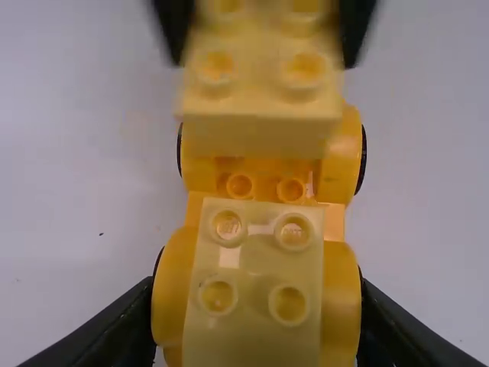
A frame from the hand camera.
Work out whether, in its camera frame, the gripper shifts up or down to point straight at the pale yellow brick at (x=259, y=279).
up

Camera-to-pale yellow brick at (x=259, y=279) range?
approx. 2.8 inches

